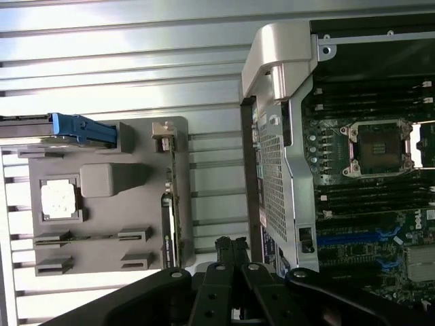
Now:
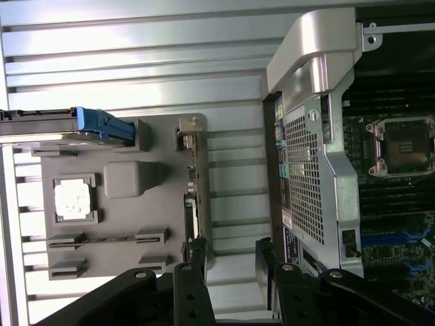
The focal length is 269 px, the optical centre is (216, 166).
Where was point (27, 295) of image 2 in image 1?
[15, 291]
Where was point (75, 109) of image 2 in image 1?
[51, 114]
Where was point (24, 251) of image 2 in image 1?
[12, 249]
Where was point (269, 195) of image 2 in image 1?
[247, 195]
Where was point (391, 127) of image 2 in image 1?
[364, 129]
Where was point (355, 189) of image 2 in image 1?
[310, 189]
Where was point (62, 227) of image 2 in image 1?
[49, 226]
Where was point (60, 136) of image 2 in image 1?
[39, 140]
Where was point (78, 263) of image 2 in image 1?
[64, 260]
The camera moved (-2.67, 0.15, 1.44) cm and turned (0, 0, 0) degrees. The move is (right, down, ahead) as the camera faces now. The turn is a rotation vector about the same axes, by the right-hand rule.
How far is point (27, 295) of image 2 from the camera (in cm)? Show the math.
In image 1: (15, 291)
Lens distortion: small
With the camera's turn undone = (15, 291) rotated by (0, 0, 0) degrees = (15, 291)
Parallax in x = 15 - 27 = -12 px
Pixels from centre = 15 - 216 = -201 px
Depth = (focal length · move right - pixels from centre · move ahead) / parallax = (269 · (-2.67) - (-201) · 1.44) / (-12) = (-718.23 - (-289.44)) / (-12) = -428.79 / (-12) = 35.7 cm
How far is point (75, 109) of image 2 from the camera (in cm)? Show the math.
In image 1: (51, 114)
Lens distortion: small
With the camera's turn undone = (51, 114) rotated by (0, 0, 0) degrees = (51, 114)
Parallax in x = 51 - 75 = -24 px
Pixels from centre = 51 - 216 = -165 px
Depth = (focal length · move right - pixels from centre · move ahead) / parallax = (269 · (-2.67) - (-165) · 1.44) / (-24) = (-718.23 - (-237.6)) / (-24) = -480.63 / (-24) = 20.0 cm
